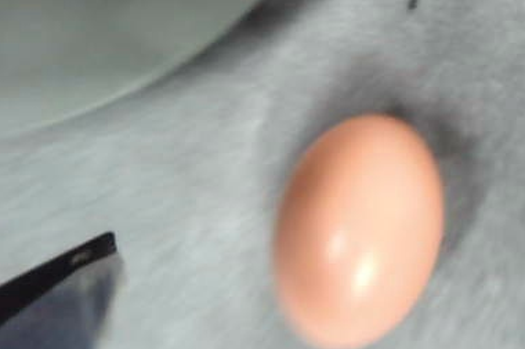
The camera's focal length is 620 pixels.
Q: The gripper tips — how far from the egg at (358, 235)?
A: Looks like 1.9 cm.
